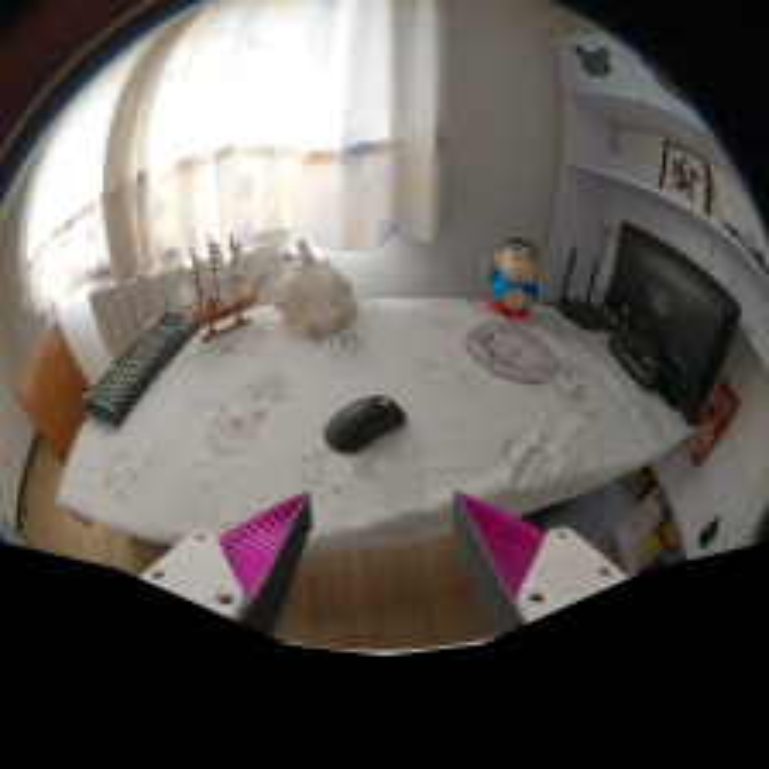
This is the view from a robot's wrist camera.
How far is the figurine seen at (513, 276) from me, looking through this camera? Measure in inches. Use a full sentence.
From the lens, the figurine seen at (513, 276) is about 26.2 inches away.
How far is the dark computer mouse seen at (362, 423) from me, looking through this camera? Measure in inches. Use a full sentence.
From the lens, the dark computer mouse seen at (362, 423) is about 16.5 inches away.
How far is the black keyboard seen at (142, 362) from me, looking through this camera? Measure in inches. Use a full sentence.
From the lens, the black keyboard seen at (142, 362) is about 18.3 inches away.
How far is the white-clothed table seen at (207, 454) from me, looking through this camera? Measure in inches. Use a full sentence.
From the lens, the white-clothed table seen at (207, 454) is about 14.7 inches away.
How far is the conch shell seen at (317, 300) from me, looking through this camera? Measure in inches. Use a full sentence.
From the lens, the conch shell seen at (317, 300) is about 23.3 inches away.
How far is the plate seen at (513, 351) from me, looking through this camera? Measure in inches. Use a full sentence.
From the lens, the plate seen at (513, 351) is about 24.9 inches away.
